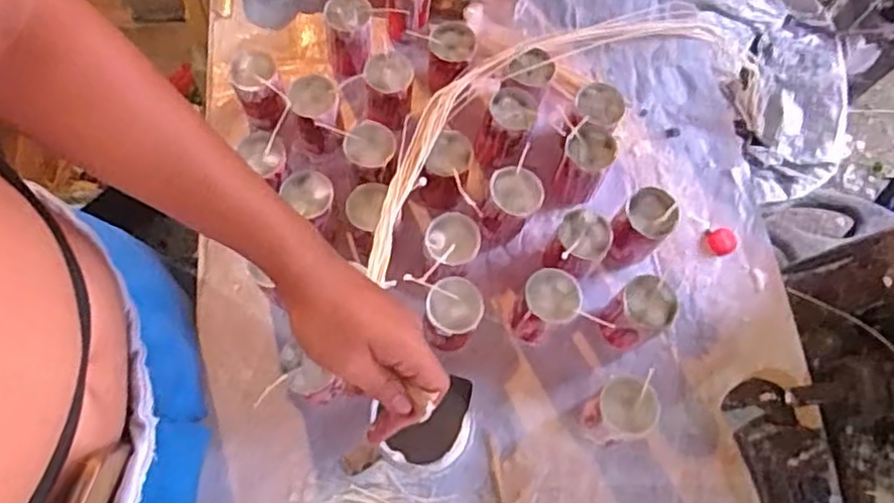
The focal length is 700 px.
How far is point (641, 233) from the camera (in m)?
0.694
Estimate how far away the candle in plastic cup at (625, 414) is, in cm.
64.8
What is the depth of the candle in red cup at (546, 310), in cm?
68.5
